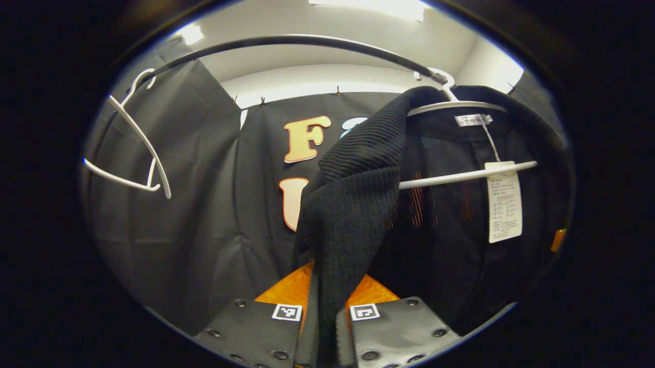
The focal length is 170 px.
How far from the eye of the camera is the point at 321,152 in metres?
0.81

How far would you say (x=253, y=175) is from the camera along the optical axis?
0.86 meters

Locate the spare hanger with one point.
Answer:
[142,136]

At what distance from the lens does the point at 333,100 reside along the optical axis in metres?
0.98

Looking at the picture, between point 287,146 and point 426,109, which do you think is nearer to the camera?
point 426,109

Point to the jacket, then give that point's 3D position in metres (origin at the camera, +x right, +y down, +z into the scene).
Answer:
(353, 214), at (0.016, 0.020, 0.097)

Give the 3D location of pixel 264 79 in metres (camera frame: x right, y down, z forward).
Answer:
(-0.685, -1.310, 1.319)

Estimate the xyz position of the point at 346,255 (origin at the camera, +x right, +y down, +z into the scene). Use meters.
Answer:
(0.011, 0.048, 0.091)

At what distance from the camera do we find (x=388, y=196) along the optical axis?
0.10 metres

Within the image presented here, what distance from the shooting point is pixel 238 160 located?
89.3cm

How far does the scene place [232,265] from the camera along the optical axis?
64.8 cm

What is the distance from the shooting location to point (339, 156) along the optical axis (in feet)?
0.38

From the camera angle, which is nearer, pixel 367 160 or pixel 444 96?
pixel 367 160

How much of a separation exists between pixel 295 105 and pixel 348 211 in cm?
114.9

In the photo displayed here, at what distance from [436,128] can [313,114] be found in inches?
36.63

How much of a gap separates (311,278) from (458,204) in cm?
16.0

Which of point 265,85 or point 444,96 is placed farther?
point 265,85

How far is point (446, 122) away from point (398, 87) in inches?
48.01

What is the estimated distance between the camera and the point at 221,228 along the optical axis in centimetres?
68.3
